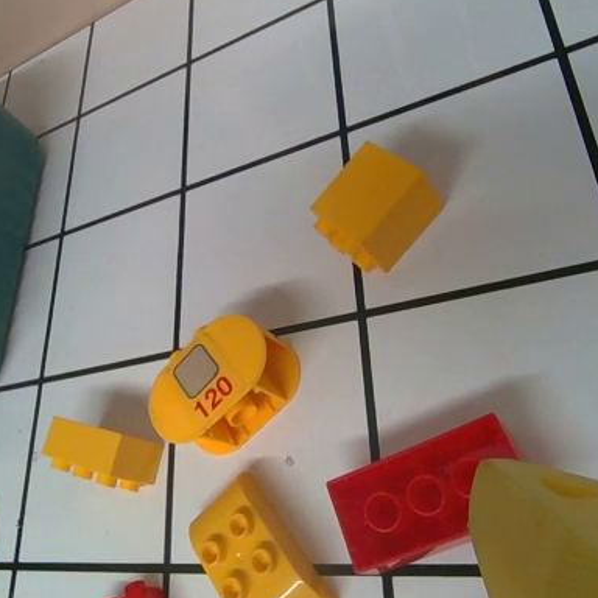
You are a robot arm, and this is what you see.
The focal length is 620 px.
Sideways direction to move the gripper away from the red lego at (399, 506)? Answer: Left.
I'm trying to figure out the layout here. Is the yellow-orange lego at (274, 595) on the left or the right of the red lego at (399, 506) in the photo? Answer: Left.
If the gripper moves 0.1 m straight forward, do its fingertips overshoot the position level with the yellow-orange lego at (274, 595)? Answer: Yes.
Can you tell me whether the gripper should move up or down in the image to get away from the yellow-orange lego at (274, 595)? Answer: Up.
